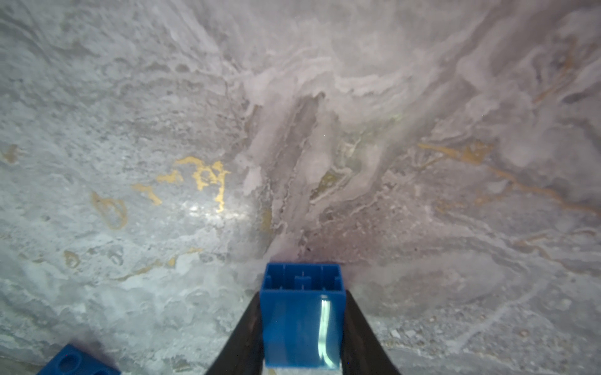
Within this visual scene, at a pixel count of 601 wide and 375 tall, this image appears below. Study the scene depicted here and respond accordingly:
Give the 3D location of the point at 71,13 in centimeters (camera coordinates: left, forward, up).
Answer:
(7.3, 6.6, 5.0)

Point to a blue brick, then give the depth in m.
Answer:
(303, 318), 0.079 m

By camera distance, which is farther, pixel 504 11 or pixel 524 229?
pixel 524 229

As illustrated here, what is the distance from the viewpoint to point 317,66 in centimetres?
6.9

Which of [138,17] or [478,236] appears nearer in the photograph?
[138,17]

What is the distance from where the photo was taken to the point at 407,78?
0.070 meters

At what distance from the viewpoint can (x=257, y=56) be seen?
0.226 feet

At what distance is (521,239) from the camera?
8.7 centimetres

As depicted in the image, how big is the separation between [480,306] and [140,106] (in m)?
0.162

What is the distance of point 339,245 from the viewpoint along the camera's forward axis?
0.090 metres

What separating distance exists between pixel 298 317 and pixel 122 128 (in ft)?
0.302

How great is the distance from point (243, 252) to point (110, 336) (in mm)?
88

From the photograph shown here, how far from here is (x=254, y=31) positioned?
67mm

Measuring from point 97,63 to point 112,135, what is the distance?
22 millimetres

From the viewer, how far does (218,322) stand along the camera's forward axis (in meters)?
0.104

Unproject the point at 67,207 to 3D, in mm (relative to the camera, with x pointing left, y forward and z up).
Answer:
(97, 87, -10)

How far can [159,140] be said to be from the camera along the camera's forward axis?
78 millimetres
